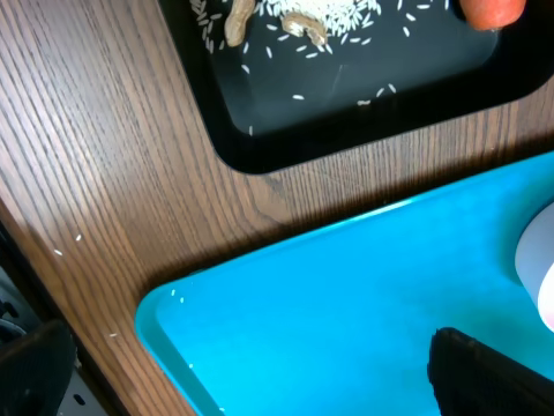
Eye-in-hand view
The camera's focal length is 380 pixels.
the teal tray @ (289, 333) left/right of gripper: right
tool tip to the teal tray along axis: 18 centimetres
